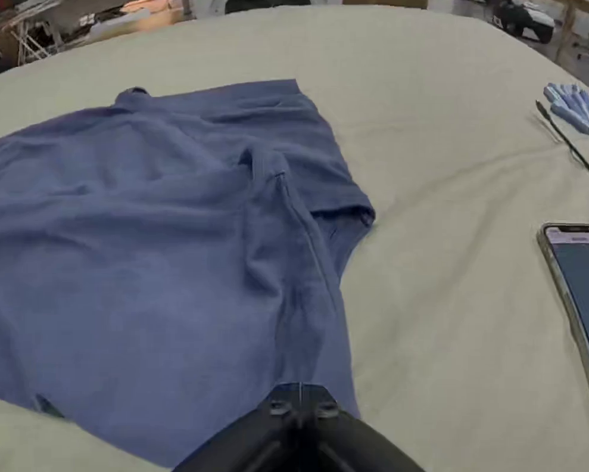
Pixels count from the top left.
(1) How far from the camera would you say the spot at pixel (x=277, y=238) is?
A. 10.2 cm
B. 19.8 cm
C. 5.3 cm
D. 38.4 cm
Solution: B
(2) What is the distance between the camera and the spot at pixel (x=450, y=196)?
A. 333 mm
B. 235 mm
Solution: B
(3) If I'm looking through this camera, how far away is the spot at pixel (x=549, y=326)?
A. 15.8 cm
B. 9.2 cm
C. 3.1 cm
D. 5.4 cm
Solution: A
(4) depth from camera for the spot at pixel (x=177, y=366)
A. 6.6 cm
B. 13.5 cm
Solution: B
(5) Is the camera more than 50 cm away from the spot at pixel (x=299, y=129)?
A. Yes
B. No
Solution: B
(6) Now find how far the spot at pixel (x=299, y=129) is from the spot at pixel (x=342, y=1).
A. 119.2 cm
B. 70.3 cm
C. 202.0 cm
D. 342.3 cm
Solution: A
